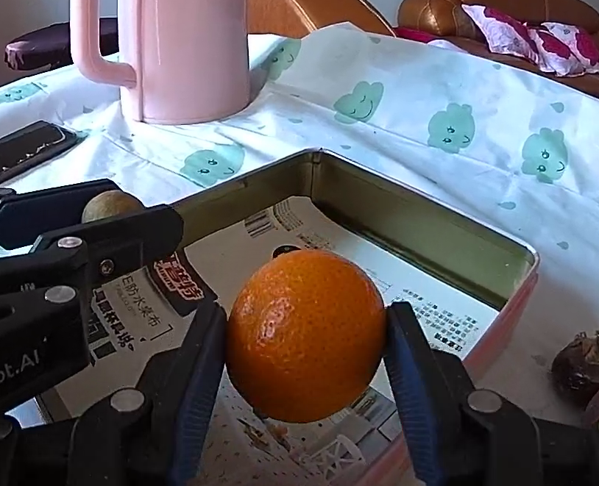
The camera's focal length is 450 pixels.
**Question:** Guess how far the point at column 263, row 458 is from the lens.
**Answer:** approx. 15.7 cm

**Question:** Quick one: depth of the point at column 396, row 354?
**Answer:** approx. 10.3 cm

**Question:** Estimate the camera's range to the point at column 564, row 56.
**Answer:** approx. 222.7 cm

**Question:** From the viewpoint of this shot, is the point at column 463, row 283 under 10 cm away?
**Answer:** no

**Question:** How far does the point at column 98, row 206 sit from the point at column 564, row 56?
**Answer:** approx. 288.8 cm

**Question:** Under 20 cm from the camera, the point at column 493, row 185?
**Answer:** no

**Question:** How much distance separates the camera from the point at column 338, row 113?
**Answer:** approx. 42.1 cm

